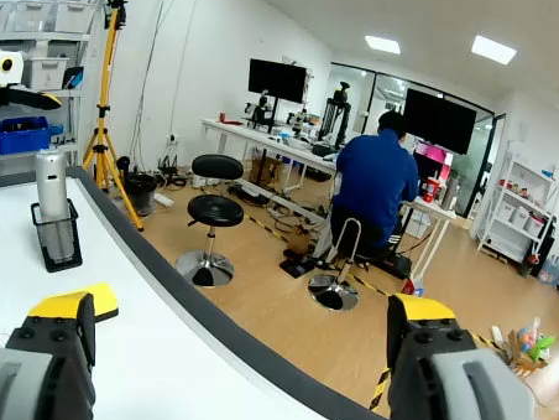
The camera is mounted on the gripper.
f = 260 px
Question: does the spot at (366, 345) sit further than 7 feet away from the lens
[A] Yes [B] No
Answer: B

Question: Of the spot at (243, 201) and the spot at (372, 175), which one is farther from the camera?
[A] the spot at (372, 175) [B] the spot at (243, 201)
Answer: B

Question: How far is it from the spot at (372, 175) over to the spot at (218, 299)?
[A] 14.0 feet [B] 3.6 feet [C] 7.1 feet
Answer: B

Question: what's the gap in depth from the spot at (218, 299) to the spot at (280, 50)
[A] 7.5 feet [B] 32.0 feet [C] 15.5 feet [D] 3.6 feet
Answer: A

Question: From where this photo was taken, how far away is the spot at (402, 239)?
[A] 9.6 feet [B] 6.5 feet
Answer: A

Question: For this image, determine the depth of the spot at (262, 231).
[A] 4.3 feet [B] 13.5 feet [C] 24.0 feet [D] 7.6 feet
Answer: D

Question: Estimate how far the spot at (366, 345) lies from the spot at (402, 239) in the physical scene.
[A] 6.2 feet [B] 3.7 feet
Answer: A

